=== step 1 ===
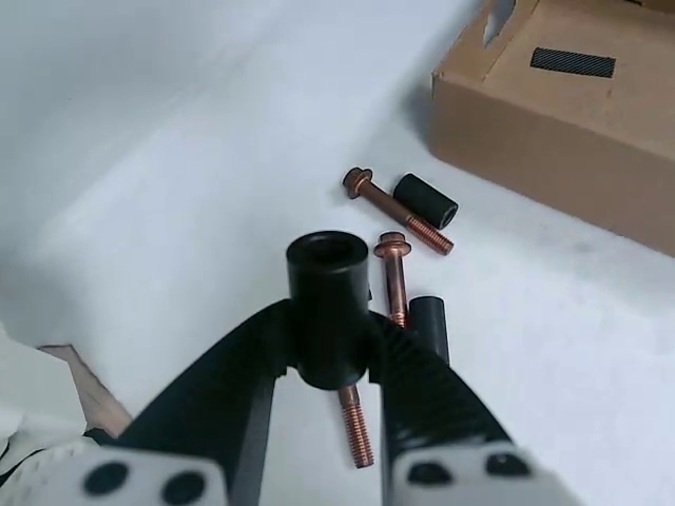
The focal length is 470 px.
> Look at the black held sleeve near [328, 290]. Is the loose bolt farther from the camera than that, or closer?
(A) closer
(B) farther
(B)
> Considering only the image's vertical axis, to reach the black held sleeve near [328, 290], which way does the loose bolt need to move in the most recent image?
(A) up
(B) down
(B)
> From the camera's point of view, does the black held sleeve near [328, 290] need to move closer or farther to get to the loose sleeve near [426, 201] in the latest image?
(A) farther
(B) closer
(A)
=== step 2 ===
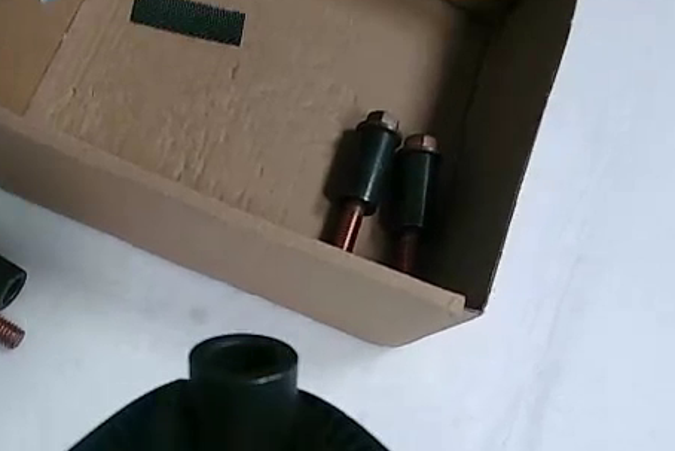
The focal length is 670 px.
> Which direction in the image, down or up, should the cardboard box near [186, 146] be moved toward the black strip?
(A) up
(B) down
(A)
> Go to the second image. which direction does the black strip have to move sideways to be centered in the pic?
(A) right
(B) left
(A)
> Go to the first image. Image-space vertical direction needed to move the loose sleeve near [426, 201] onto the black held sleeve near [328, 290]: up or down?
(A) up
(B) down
(B)
